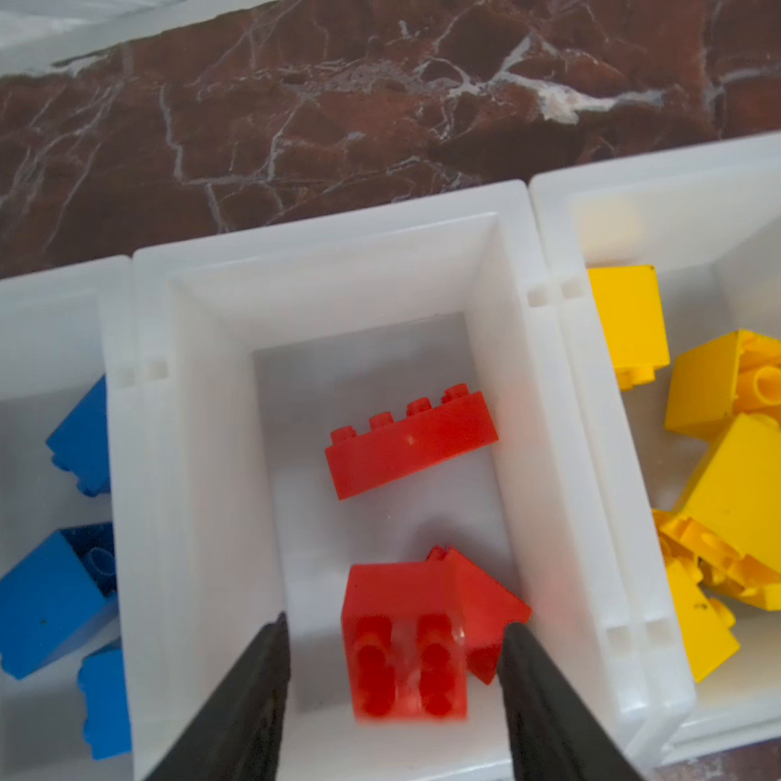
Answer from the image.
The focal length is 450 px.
Would a depth camera at this viewpoint give the long red lego near (412, 447) a greater depth reading than the square red lego near (406, 660)?
A: no B: yes
B
If I tell someone to run a cable straight from the camera to one object, which needs less cable, the long red lego near (412, 447) or the square red lego near (406, 660)?
A: the long red lego B: the square red lego
B
